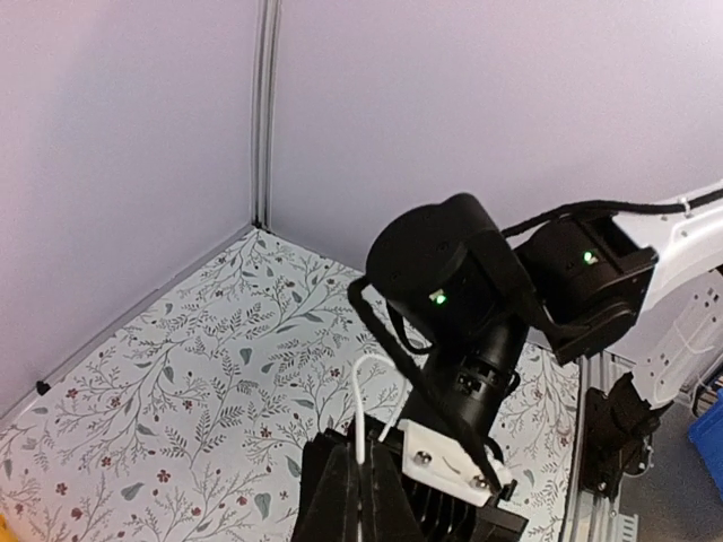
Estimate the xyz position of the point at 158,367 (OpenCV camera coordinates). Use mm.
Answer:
(-288, 147, 493)

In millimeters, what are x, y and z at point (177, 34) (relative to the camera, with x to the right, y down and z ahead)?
(-265, -340, 453)

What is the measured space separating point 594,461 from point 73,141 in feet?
2.757

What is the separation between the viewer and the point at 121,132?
44.8cm

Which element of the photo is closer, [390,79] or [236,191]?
[390,79]

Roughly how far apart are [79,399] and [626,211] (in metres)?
0.648

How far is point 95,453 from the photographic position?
0.369 m

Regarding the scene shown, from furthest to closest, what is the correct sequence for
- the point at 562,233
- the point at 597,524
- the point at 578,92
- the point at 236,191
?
the point at 236,191
the point at 578,92
the point at 597,524
the point at 562,233

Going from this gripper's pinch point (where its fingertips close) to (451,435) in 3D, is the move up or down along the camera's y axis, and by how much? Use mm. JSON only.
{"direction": "down", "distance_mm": 38}

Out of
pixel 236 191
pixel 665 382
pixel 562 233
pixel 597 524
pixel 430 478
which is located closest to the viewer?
pixel 430 478

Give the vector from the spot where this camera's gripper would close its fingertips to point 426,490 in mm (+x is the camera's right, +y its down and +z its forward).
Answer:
(26, 34, 35)

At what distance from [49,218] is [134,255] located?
183 millimetres

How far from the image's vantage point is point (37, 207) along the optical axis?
36.6 cm

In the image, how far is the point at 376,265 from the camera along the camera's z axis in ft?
0.656

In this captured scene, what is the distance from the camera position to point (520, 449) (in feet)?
1.535

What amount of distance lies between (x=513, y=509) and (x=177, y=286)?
630 mm

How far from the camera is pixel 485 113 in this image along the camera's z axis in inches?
21.23

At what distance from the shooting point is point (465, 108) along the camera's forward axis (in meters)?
0.550

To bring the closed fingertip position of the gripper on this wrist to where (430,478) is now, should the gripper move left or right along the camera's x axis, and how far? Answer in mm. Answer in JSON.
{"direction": "right", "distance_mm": 27}

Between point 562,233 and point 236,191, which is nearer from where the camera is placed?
point 562,233

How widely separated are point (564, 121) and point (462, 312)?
0.461 meters

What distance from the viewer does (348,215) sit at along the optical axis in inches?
29.60

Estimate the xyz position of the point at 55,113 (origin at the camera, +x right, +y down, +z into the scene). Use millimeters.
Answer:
(-365, -184, 341)

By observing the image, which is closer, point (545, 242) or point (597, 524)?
point (545, 242)

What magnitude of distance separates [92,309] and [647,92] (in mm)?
901

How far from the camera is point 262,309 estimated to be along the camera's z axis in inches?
24.39

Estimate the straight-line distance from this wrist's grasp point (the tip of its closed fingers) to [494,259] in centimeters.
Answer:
12.3
